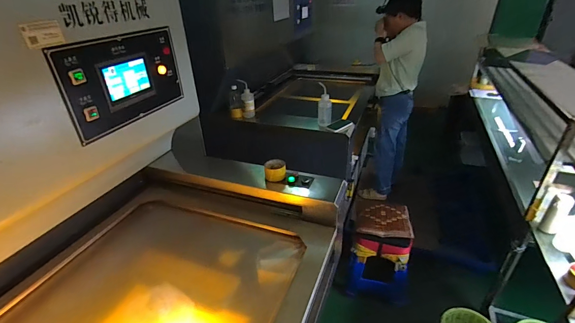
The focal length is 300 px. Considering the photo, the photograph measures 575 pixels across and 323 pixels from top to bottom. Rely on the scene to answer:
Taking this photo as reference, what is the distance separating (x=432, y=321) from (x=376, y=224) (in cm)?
59.4

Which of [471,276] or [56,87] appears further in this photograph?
[471,276]

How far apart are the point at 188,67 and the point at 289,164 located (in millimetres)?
879

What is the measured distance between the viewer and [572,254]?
1.28m

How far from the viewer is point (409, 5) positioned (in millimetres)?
2027

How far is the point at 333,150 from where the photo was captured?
1.70 meters

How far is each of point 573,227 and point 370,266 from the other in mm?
974

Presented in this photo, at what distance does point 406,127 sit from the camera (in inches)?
103.90

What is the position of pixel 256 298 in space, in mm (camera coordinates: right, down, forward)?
(-109, 478, 1047)

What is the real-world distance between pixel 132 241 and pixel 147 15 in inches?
34.34

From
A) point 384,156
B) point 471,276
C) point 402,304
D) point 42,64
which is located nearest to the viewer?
point 42,64

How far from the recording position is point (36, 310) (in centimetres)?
94.8

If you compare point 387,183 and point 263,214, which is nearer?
point 263,214

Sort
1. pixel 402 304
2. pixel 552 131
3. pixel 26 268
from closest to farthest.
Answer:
pixel 26 268 < pixel 552 131 < pixel 402 304

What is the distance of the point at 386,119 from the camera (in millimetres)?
2388

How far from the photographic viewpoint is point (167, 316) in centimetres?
98.6

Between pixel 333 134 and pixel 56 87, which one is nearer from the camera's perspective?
pixel 56 87

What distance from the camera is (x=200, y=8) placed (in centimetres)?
156.7

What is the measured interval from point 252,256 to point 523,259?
1.36 meters

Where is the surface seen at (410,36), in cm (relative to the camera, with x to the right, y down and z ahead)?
(84.9, -86.0, 206.8)

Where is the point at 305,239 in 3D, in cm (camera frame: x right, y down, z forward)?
(6.2, 27.8, 106.2)

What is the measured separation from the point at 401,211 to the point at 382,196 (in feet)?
2.56

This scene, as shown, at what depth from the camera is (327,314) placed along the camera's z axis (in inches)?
64.99
